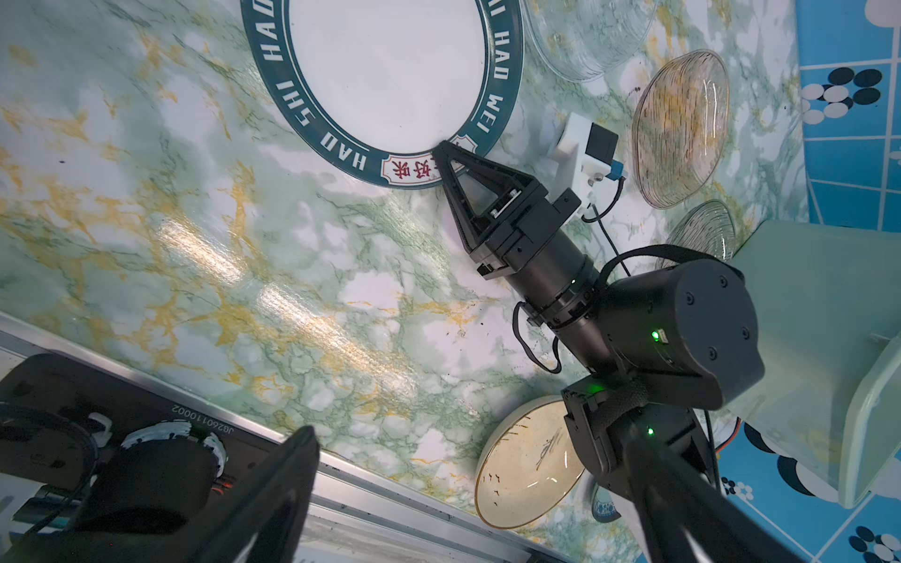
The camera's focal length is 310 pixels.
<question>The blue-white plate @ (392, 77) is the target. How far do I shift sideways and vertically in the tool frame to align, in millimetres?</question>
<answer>53 left and 99 up</answer>
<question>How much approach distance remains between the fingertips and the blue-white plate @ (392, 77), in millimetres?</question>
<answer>199</answer>
